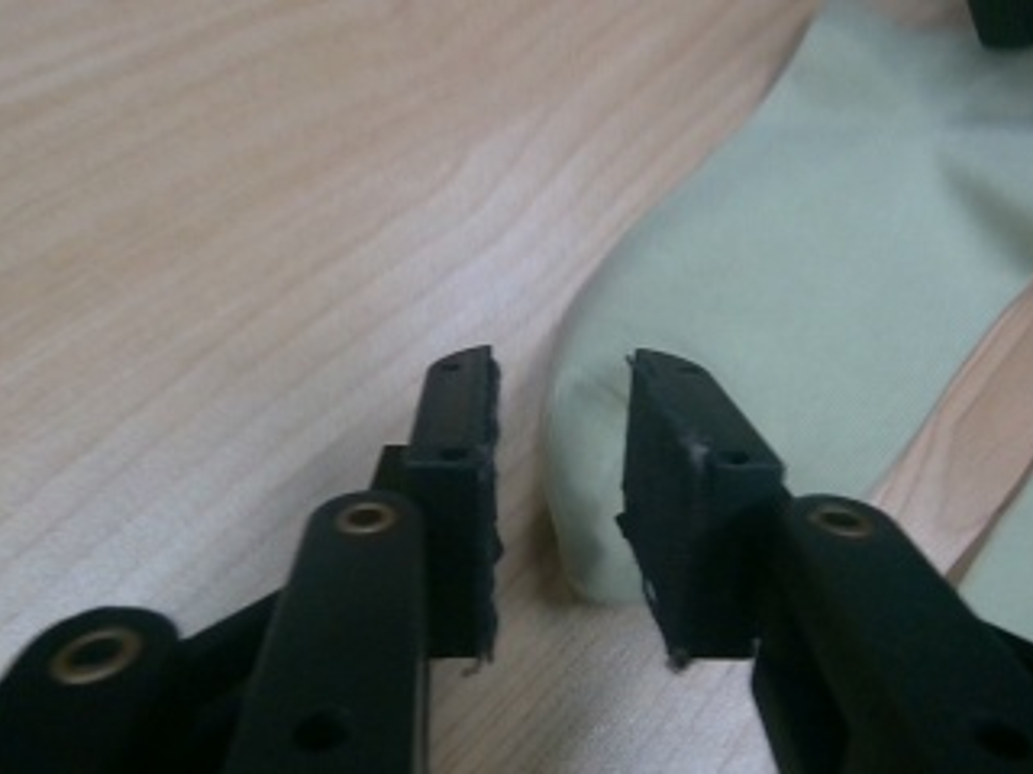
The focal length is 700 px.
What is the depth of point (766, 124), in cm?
17.9
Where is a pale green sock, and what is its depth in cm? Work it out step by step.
Pixel: (818, 272)
Endpoints: (686, 184), (912, 427)
Size in the image = sqrt((912 - 686)^2 + (427 - 184)^2) = 332 px
Actual size ≈ 7.4 cm
Depth = focal length * actual size / size in the image = 700 * 7.4 / 332 = 15.6 cm
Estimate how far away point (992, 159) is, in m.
0.175
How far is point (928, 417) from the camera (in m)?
0.149
